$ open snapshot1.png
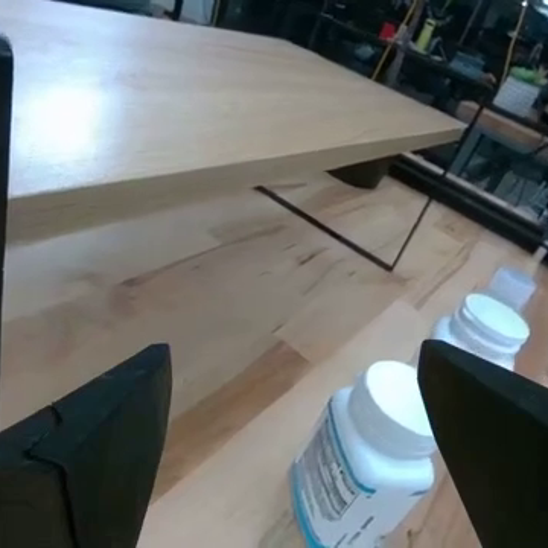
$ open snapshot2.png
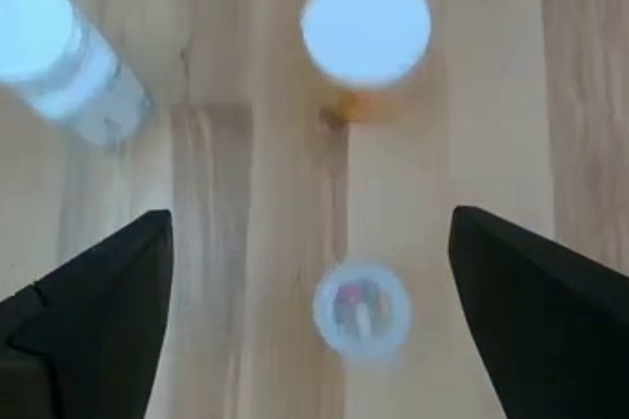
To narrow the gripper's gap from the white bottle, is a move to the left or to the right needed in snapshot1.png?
Right
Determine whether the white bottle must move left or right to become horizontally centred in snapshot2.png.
Right
